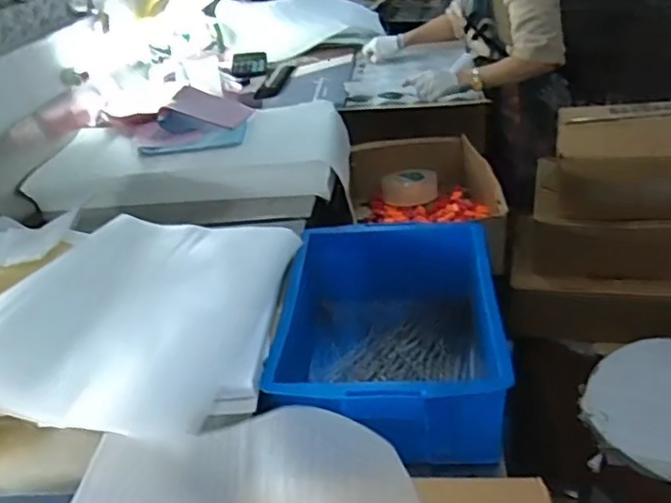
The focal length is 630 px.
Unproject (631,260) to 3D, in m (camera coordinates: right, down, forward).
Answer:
(0.740, 0.025, 1.552)

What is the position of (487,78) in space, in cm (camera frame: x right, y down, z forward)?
(38.2, -43.2, 160.3)

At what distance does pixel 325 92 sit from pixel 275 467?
1375mm

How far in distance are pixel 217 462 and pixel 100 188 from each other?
0.803 meters

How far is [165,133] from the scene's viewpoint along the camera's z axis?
4.546ft

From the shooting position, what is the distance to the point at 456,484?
2.035 ft

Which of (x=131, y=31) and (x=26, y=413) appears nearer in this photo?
(x=26, y=413)

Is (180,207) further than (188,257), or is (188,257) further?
(180,207)

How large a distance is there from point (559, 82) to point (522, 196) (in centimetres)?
30.9

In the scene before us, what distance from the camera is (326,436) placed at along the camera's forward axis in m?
0.606

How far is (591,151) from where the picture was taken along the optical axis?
1264 millimetres

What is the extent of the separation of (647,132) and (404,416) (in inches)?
34.89

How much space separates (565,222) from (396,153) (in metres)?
0.400

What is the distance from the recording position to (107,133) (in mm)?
1464

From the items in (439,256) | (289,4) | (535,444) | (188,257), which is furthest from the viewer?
(289,4)

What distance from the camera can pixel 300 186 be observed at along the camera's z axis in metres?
1.230

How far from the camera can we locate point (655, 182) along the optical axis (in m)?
1.245

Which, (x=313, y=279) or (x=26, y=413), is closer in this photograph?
(x=26, y=413)

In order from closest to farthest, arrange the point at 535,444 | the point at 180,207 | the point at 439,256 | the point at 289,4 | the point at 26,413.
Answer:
the point at 26,413 < the point at 439,256 < the point at 180,207 < the point at 535,444 < the point at 289,4

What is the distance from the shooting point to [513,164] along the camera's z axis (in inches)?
68.38

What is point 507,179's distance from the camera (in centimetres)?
173.3

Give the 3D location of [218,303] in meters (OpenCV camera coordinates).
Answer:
(-0.160, 0.072, 0.861)

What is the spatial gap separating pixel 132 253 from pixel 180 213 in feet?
1.233
